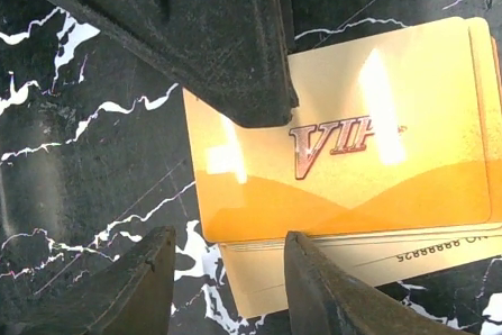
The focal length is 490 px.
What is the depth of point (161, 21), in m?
0.10
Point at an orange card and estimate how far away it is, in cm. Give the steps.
Pixel: (353, 173)
Edge pixels: (192, 159), (480, 119)
Size in pixels = √((480 − 192)² + (159 − 119)²) = 291 px
Real size ≈ 8.5 cm
Distance from the camera = focal length × real size / size in pixels = 490 × 8.5 / 291 = 14.3 cm
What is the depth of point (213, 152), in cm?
15.8
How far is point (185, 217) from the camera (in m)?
0.17
